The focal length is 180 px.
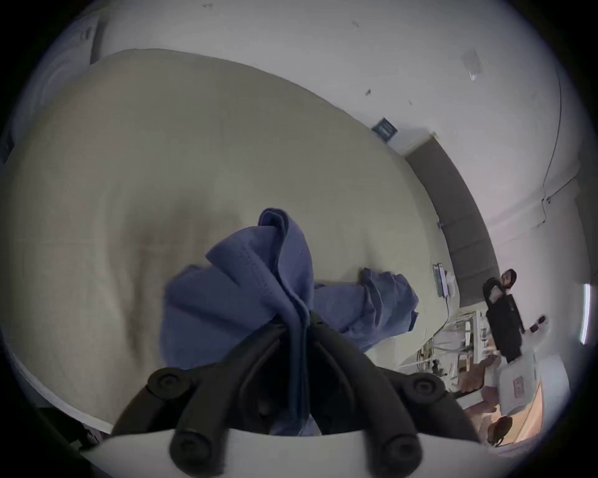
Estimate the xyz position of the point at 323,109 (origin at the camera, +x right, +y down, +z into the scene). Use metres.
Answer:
(0.100, -0.553, 0.613)

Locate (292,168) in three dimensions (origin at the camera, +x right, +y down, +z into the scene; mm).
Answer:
(-14, -145, 339)

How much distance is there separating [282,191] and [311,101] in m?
0.60

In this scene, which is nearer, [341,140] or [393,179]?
[341,140]

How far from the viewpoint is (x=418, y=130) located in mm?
936

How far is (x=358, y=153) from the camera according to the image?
1.885 ft

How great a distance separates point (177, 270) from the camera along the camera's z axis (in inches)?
6.62

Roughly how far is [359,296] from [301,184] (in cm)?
23.4

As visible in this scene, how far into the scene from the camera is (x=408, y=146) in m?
1.06

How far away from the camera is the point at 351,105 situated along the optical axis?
31.95 inches

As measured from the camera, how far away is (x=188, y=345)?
138 mm

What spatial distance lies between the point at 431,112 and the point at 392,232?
1.10 m

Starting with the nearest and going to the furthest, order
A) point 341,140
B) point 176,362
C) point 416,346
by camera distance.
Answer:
point 176,362
point 416,346
point 341,140

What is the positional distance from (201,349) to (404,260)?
53.0cm

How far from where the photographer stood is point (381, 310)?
10.80 inches

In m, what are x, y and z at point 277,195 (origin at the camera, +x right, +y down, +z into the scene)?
(-0.036, -0.075, 0.290)

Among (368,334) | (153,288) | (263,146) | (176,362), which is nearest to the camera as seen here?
(176,362)

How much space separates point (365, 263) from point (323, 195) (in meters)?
0.17

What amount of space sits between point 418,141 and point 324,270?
53.08 inches

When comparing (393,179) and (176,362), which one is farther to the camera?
(393,179)

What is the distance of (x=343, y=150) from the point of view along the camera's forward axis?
1.675ft

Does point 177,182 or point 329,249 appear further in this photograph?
point 329,249

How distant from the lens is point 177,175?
0.20 m
